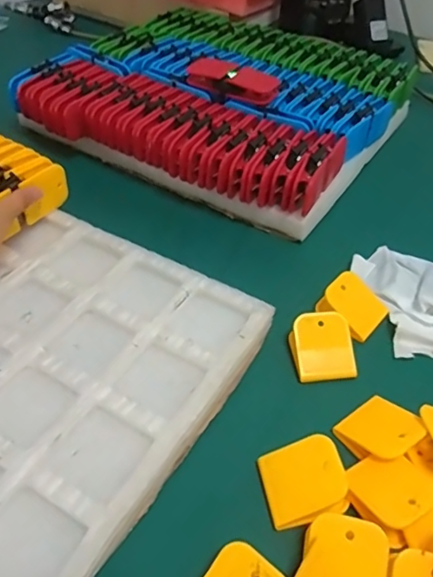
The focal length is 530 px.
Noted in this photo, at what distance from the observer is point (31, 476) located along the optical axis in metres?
0.34

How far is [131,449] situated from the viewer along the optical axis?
36.6cm

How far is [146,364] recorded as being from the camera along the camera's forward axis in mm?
418

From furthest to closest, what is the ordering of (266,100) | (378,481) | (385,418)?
(266,100), (385,418), (378,481)

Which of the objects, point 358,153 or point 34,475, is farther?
point 358,153

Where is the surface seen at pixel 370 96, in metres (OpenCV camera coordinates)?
(0.193, -0.242, 0.644)

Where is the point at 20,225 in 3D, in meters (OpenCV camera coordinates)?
(-0.191, -0.062, 0.517)

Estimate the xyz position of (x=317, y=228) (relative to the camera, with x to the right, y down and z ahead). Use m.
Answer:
(0.113, -0.068, 0.585)

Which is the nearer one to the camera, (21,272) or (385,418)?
(385,418)

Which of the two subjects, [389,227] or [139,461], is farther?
[389,227]

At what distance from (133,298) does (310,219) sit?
210 mm

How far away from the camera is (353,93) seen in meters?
0.65

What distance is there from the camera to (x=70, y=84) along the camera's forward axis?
2.105 feet

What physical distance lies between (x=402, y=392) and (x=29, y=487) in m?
0.29

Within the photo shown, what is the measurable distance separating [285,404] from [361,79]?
1.553 ft

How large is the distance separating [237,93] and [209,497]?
452 mm

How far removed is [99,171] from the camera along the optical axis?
660mm

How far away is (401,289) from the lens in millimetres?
505

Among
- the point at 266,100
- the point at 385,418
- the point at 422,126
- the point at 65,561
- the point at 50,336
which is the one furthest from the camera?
the point at 422,126

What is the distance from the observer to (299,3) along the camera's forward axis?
33.50 inches

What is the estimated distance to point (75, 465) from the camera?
1.186 ft

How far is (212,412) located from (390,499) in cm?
13.5

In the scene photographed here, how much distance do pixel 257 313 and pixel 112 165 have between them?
0.32 m
